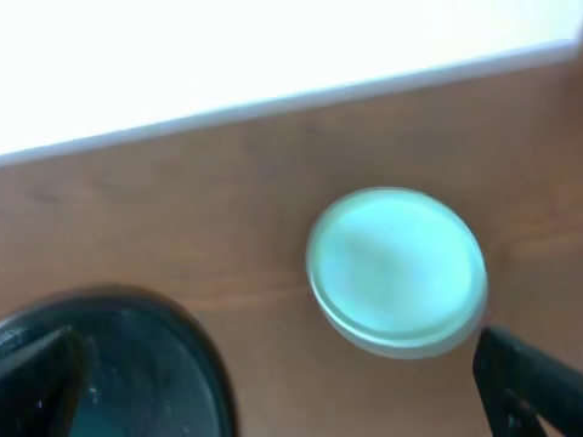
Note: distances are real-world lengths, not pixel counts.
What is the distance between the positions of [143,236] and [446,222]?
38.3 centimetres

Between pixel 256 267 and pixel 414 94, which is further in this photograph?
pixel 414 94

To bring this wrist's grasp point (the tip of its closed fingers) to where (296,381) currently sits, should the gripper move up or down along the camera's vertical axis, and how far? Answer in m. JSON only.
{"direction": "down", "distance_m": 0.132}

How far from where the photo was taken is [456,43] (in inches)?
24.24

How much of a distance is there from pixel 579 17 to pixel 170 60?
2.043 feet

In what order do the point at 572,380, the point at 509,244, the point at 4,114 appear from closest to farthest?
1. the point at 572,380
2. the point at 509,244
3. the point at 4,114

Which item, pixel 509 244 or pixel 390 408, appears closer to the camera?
pixel 390 408

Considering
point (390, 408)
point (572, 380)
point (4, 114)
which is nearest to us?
point (572, 380)

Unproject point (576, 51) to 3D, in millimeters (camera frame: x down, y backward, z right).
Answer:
(-271, -655, 461)

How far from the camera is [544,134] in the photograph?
0.562 meters

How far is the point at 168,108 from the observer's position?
0.623 m

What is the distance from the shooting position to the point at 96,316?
17.76 inches

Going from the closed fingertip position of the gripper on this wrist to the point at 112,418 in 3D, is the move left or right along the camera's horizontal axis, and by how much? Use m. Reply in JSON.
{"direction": "left", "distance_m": 0.179}

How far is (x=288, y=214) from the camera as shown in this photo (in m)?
0.521

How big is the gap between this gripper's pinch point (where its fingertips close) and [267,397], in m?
0.336

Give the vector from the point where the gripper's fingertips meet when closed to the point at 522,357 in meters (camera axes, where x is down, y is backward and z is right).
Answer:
(-0.006, 0.013, 0.051)

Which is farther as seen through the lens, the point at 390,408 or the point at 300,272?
the point at 300,272

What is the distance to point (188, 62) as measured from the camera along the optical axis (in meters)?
0.566

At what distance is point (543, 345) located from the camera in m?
0.405

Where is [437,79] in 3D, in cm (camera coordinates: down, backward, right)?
(-22.5, -64.6, 23.6)

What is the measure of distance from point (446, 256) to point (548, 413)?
1.321ft

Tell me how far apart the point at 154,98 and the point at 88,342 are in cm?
37.0

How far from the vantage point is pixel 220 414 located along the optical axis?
1.259 ft

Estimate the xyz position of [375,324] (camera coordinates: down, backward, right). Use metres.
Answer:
(0.112, -0.420, 0.088)

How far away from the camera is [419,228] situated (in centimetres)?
47.6

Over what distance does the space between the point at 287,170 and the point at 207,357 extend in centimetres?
27.5

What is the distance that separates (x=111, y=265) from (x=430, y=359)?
395 mm
